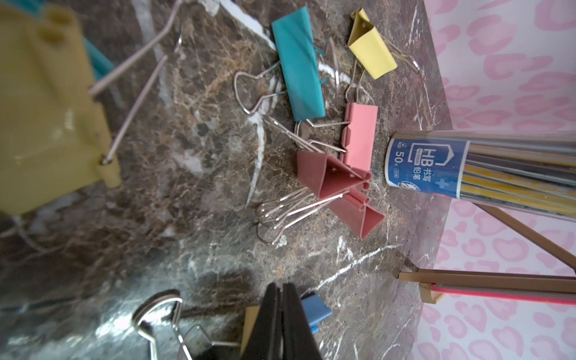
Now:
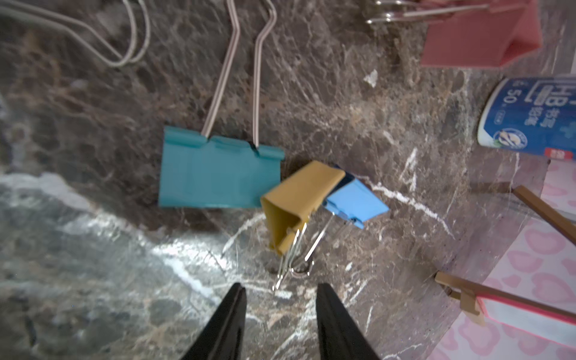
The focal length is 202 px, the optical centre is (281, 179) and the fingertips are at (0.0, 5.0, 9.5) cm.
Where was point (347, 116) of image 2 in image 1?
[273, 278]
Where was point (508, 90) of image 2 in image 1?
[396, 152]
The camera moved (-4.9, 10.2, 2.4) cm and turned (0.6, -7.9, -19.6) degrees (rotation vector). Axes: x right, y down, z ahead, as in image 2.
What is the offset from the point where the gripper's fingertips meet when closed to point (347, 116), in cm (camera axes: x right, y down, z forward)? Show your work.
Match in image 1: (273, 278)
Lens distortion: small
Corrected for the turn = (273, 278) rotated by (-0.6, 7.9, 19.6) degrees = (267, 276)
Parallax in y = 276 - 116 = 160 px
Pixels from centre = 276 - 179 = 97 px
Depth = (focal length * move down - pixels from centre * move ahead) / parallax = (202 * 10.2 - 97 * 2.4) / 160 = (2060.4 - 232.8) / 160 = 1827.6 / 160 = 11.4 cm
Right of the camera ≈ 3.8 cm
Down from the camera ≈ -3.3 cm
Offset = (right, down, depth) - fingertips = (3.8, -3.3, 11.4) - (0.0, 5.0, 9.5) = (3.8, -8.3, 1.9) cm
Is that point where the fingertips would close? no
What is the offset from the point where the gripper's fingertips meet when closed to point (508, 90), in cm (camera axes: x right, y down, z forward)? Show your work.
Match in image 1: (396, 152)
Lens distortion: small
Corrected for the turn = (396, 152) rotated by (-0.6, 7.9, 19.6) degrees = (438, 201)
Parallax in y = 201 - 90 = 111 px
Pixels from centre = 201 - 179 = 22 px
Depth = (focal length * move down - pixels from centre * move ahead) / parallax = (202 * 10.2 - 22 * 2.4) / 111 = (2060.4 - 52.8) / 111 = 2007.6 / 111 = 18.1 cm
Right of the camera ≈ 20.5 cm
Down from the camera ≈ -7.5 cm
Offset = (right, down, depth) - fingertips = (20.5, -7.5, 18.1) - (0.0, 5.0, 9.5) = (20.5, -12.5, 8.6) cm
Is that point where the fingertips would close? no
